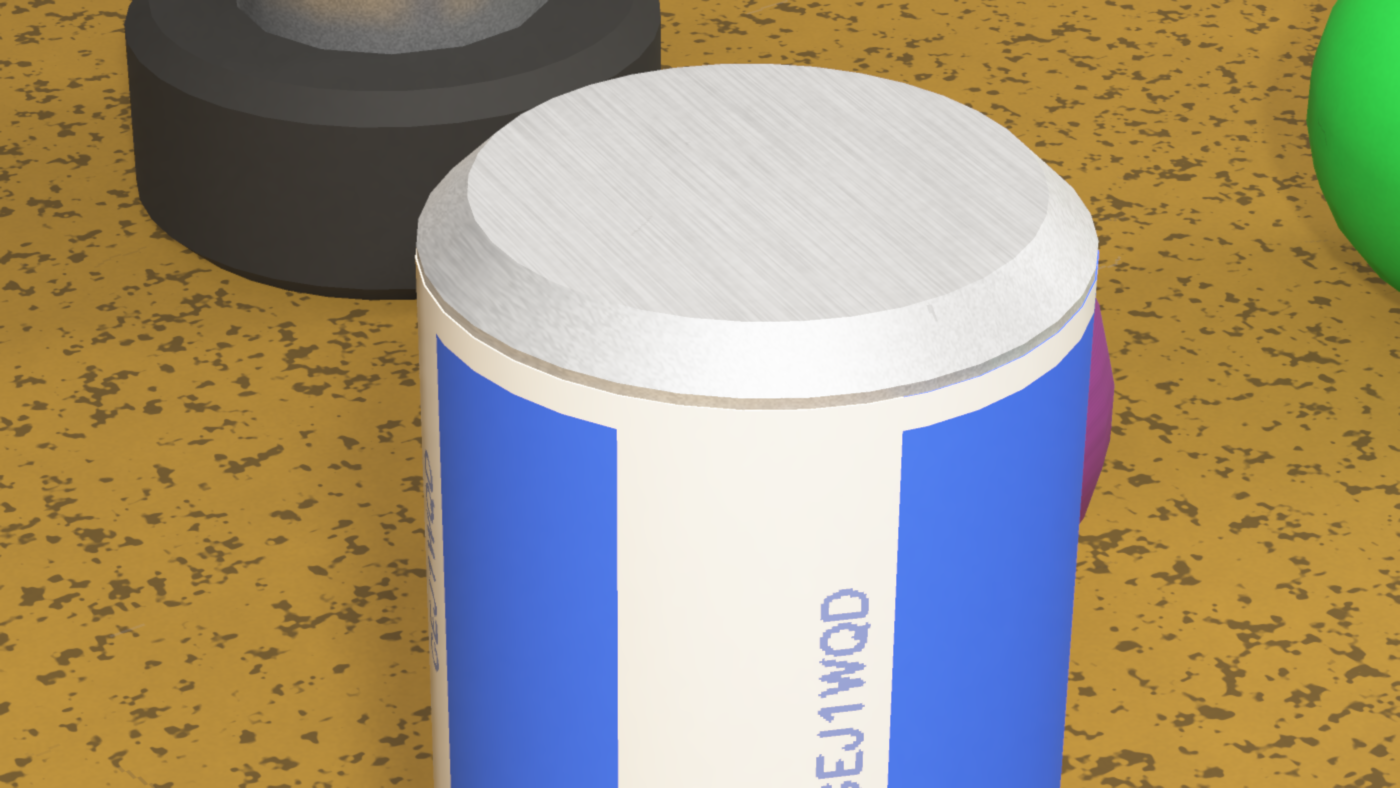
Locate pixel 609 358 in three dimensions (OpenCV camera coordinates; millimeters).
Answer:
(-7, -3, 256)

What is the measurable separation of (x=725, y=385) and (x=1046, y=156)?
340mm

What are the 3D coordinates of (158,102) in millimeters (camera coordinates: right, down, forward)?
(-82, -44, 540)

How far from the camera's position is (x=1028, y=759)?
28.3 cm

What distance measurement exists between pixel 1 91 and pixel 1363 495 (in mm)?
248

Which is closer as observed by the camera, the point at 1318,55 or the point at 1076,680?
the point at 1076,680

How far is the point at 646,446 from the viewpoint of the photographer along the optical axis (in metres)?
0.26

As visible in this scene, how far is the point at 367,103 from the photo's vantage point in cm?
52.3

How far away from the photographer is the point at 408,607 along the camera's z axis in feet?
1.53

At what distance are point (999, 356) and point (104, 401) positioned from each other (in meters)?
0.28

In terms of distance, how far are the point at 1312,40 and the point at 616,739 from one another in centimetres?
38.7

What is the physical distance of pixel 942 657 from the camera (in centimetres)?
26.9

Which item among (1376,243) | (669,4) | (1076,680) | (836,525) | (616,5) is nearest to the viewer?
(836,525)

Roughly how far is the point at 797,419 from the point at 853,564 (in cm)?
1.4

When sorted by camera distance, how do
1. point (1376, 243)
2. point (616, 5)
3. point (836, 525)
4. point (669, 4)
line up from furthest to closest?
point (669, 4) > point (616, 5) > point (1376, 243) > point (836, 525)

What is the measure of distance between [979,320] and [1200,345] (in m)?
0.28

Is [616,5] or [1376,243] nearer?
[1376,243]

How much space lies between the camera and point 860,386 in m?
0.25

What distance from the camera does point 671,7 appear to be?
63.9cm

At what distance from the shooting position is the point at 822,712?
26.7cm

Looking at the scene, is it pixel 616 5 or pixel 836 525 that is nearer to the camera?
pixel 836 525

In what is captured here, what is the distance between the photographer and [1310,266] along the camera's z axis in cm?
55.3

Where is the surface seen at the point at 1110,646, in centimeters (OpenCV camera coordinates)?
(5.3, 3.3, 46.0)
